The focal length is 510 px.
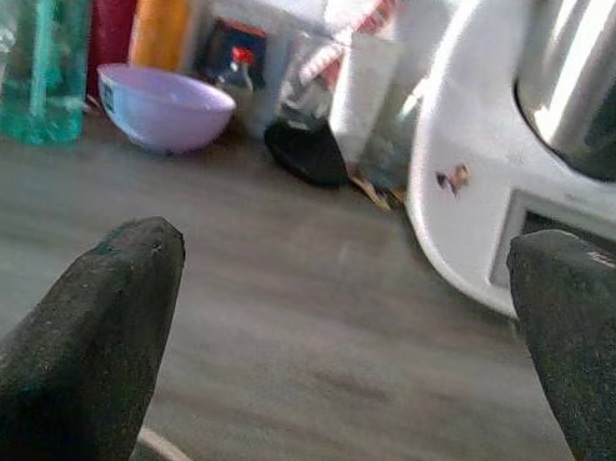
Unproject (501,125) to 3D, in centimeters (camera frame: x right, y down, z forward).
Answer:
(17.1, -9.3, 44.5)

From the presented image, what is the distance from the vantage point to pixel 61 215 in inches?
13.84

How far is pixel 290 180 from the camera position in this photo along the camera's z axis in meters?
0.574

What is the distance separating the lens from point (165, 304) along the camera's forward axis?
0.294 ft

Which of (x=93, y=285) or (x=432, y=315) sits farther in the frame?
(x=432, y=315)

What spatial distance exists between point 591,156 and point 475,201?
10.9 cm

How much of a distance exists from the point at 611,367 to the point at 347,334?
0.863 feet

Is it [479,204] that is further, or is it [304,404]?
[479,204]

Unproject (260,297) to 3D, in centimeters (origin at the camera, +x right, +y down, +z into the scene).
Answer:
(-3.2, 4.5, 33.7)

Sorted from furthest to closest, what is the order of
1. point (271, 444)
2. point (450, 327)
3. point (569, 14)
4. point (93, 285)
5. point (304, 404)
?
point (569, 14) > point (450, 327) > point (304, 404) > point (271, 444) > point (93, 285)

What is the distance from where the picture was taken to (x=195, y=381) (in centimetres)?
25.1

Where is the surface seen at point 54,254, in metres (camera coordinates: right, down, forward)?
(-0.159, 0.015, 0.309)

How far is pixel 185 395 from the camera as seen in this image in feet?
0.790

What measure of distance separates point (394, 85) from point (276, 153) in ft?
0.569

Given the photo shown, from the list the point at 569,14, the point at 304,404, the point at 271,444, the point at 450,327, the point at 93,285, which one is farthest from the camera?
the point at 569,14

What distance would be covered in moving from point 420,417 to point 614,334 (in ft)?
0.745

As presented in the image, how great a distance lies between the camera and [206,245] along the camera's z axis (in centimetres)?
37.7

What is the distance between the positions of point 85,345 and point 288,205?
0.443 metres

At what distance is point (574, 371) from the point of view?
0.082 m

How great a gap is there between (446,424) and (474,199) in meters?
0.198

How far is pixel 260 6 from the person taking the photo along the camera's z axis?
24.26 inches

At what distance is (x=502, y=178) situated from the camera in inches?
16.75

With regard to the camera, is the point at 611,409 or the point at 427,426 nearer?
the point at 611,409
